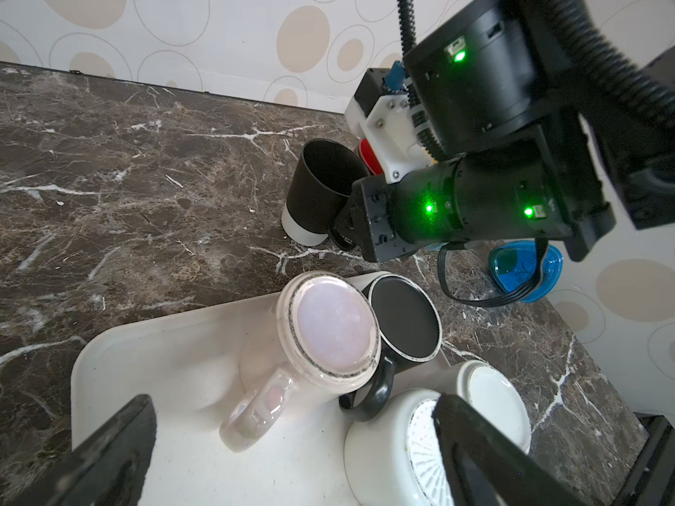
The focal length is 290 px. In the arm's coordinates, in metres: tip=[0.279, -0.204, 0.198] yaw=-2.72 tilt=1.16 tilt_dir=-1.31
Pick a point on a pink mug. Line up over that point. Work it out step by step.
Pink mug: at (329, 335)
Going straight down, the gripper lands at: (210, 461)
Gap right in the image: about 0.052 m
Gap up in the image: about 0.061 m
Image right, in the arm's axes = (cos(yaw), sin(yaw)) = (cos(-2.72), sin(-2.72)) = (-0.912, -0.409)
Image up, in the arm's axes = (-sin(yaw), cos(yaw)) = (0.409, -0.912)
Move = gap right * image right + gap up * image up = 0.052 * (-0.912, -0.409) + 0.061 * (0.409, -0.912) = (-0.022, -0.077) m
Target = tip + move = (0.279, -0.204) + (-0.022, -0.077) = (0.257, -0.281) m
Distance to move = sqrt((-0.022)^2 + (-0.077)^2) = 0.080 m
Lined up already (within 0.02 m)? 0.080 >= 0.02, so no
